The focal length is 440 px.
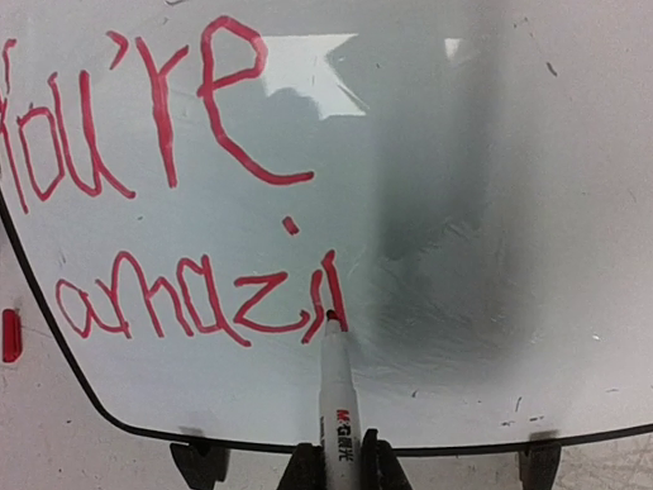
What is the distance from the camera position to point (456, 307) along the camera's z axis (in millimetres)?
135

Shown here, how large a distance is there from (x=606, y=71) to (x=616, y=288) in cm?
7.1

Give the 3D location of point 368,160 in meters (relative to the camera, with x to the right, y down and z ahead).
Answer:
(0.012, -0.023, 0.117)

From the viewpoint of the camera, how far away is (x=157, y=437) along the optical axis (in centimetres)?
19.4

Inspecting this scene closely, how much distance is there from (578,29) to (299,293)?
0.115m

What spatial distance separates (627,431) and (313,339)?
14.7 centimetres

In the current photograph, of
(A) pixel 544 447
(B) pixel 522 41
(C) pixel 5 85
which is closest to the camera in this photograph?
(B) pixel 522 41

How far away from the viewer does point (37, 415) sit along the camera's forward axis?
0.236 m

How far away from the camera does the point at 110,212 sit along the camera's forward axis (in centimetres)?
13.7

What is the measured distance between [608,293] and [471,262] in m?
0.051

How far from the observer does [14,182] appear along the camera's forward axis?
138 millimetres

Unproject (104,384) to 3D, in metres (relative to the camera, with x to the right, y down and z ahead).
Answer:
(-0.106, 0.066, 0.182)

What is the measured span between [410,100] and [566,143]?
1.79 inches

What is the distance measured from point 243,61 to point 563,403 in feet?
0.546

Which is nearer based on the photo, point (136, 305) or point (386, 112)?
point (386, 112)

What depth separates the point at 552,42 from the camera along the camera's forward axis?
3.69 inches

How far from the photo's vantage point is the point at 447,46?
100 mm

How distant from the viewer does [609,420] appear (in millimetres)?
149

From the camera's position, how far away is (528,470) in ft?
0.510

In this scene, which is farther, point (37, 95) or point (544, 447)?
point (544, 447)

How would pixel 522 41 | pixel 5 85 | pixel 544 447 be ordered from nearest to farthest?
pixel 522 41 → pixel 5 85 → pixel 544 447

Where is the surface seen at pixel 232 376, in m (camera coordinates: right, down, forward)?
(-0.037, 0.052, 0.164)

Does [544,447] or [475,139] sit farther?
[544,447]
